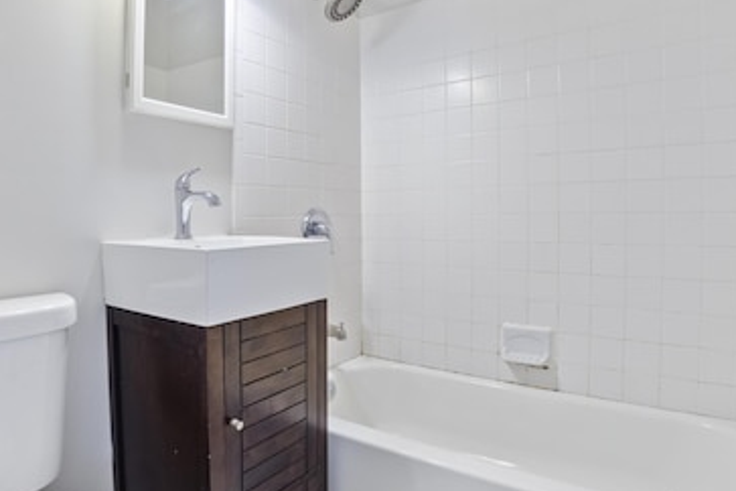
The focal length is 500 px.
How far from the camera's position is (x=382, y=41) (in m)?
2.29

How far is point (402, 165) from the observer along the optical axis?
7.44 ft

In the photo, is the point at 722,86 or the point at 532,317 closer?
the point at 722,86

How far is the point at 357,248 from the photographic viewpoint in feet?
7.71

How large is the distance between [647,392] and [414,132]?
1.32 meters

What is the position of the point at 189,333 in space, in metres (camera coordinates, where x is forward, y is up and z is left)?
(1.14, -0.20, 0.42)

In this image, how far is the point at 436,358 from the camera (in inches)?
87.5

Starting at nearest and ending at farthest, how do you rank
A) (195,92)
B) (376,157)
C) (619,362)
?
(195,92) < (619,362) < (376,157)

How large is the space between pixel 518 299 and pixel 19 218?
5.62ft

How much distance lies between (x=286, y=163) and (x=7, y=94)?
971mm

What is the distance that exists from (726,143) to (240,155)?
158 centimetres

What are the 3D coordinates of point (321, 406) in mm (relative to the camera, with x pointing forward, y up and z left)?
(1509, -483, 151)

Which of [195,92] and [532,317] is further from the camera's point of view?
[532,317]

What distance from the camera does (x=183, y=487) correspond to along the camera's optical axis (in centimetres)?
120

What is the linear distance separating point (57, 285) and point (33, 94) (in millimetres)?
477

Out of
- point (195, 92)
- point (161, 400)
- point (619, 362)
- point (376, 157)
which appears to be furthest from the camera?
point (376, 157)

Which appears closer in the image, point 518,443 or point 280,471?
point 280,471

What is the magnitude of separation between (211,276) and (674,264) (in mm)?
1538

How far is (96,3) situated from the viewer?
1287mm

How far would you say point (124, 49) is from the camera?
4.44ft

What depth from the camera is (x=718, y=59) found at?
1700mm

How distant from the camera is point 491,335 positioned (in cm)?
210

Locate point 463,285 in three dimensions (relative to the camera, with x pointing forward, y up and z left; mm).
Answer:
(2152, -163, -382)
